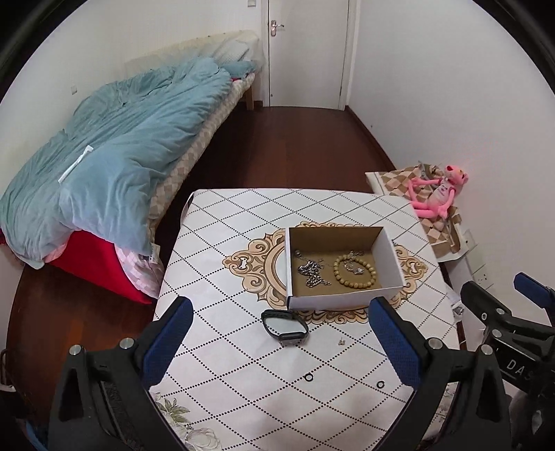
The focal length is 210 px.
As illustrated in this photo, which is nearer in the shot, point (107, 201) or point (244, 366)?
point (244, 366)

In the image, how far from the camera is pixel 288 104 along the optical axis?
2.167m

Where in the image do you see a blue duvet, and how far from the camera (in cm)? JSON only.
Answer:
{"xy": [121, 145], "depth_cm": 40.9}

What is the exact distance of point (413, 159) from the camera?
1.040m

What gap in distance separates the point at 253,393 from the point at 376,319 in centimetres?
25.5

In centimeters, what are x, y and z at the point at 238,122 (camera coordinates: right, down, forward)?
(-37.5, -100.3, 188.7)

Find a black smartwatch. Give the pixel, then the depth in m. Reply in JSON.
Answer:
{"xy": [285, 327], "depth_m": 0.309}

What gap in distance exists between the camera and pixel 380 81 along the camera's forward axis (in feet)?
4.104

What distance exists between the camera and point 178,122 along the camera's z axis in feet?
1.991

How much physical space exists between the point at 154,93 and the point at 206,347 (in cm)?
163.1

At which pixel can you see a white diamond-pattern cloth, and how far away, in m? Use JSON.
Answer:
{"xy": [222, 243], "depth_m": 0.415}

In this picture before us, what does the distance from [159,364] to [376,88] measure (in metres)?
1.957

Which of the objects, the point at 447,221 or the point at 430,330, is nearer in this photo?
the point at 430,330

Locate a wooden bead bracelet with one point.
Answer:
(355, 271)

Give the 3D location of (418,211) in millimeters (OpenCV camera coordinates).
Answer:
(602, -66, 768)

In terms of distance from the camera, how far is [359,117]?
1.836 meters

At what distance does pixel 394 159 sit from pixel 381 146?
0.805 ft

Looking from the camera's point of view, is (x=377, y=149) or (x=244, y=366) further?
(x=377, y=149)

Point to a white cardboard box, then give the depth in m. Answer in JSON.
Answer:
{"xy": [389, 257], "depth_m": 0.326}

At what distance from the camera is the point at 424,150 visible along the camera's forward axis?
3.000 feet

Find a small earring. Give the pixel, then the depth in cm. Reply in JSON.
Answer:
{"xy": [342, 342], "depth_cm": 28.8}

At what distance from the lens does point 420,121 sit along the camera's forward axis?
0.897m

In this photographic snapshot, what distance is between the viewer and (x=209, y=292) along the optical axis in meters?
0.346
